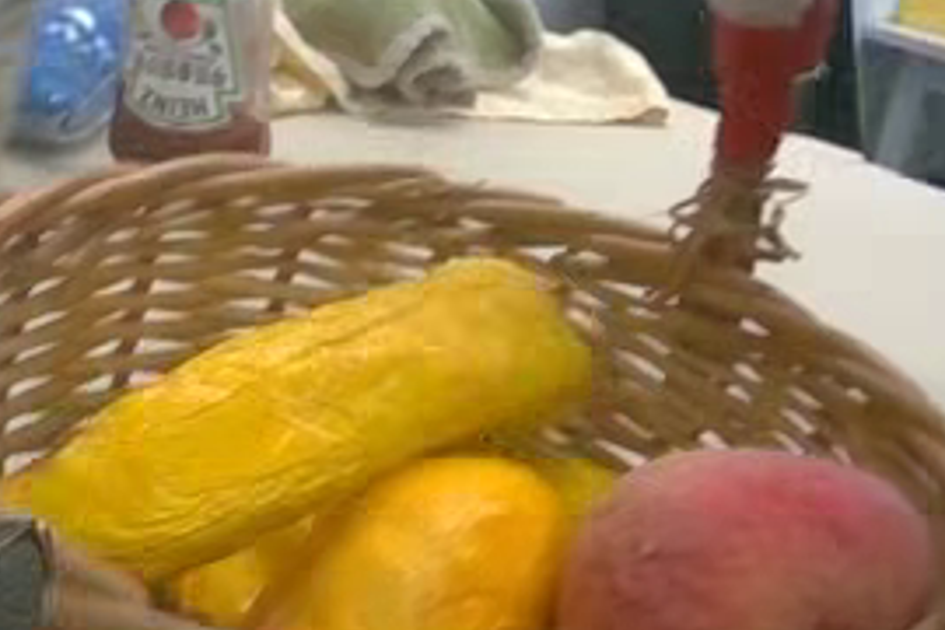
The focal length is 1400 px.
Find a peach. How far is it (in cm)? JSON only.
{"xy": [729, 572], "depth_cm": 19.7}
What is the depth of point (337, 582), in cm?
22.6
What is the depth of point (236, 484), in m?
0.229
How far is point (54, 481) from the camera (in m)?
0.232
